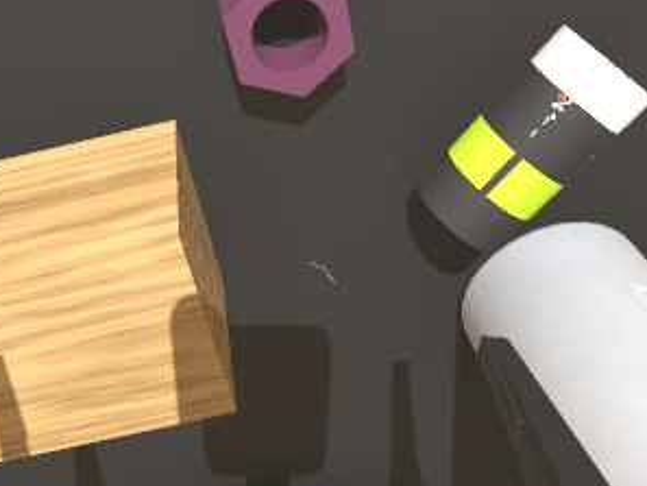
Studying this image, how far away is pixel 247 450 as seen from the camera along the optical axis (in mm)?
257

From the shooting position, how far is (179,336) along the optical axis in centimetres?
15.6

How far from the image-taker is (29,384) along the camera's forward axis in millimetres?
157

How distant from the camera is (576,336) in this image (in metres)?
0.184

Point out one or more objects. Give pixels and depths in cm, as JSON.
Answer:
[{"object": "nut", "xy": [303, 55], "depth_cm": 16.7}, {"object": "battery", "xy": [530, 140], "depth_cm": 17.2}]
